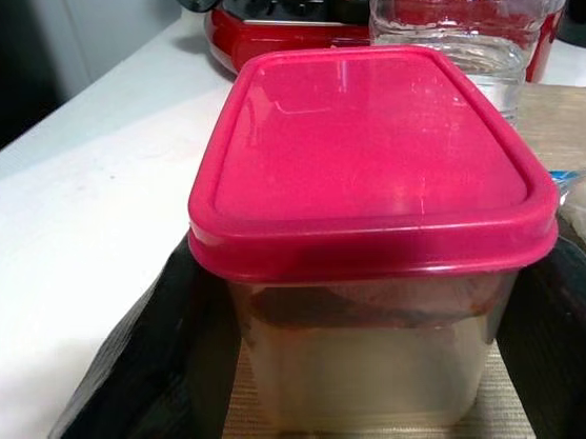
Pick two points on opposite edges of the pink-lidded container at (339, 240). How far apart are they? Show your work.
Actual size ≈ 5.5 cm
Endpoints: (189, 240), (554, 240)
Size in pixels = 554 - 189 = 365 px
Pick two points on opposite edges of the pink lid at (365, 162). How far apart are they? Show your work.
Actual size ≈ 5.8 cm
Endpoints: (198, 174), (530, 152)
Size in pixels = √((530 - 198)² + (174 - 152)²) = 333 px
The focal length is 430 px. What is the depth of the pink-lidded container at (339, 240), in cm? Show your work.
Distance = focal length · actual size / size in pixels = 430 · 5.5 / 365 = 6.5 cm
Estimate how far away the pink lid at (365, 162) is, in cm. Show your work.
Distance = focal length · actual size / size in pixels = 430 · 5.8 / 333 = 7.5 cm
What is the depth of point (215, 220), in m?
0.062
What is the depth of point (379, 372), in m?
0.087
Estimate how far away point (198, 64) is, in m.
0.309
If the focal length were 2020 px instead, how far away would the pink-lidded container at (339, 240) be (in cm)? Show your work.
Distance = focal length · actual size / size in pixels = 2020 · 5.5 / 365 = 30.4 cm
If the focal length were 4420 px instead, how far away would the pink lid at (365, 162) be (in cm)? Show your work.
Distance = focal length · actual size / size in pixels = 4420 · 5.8 / 333 = 77.0 cm
